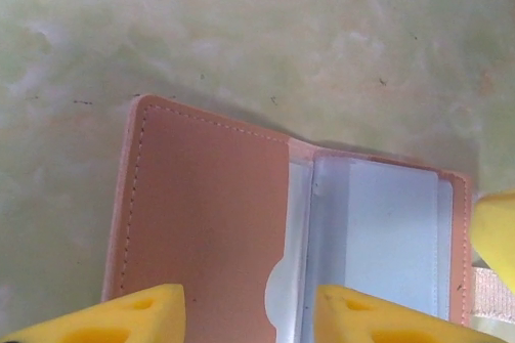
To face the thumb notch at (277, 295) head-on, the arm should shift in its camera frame down.
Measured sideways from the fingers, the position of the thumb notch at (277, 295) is 10 mm right.
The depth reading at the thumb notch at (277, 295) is 139 mm.
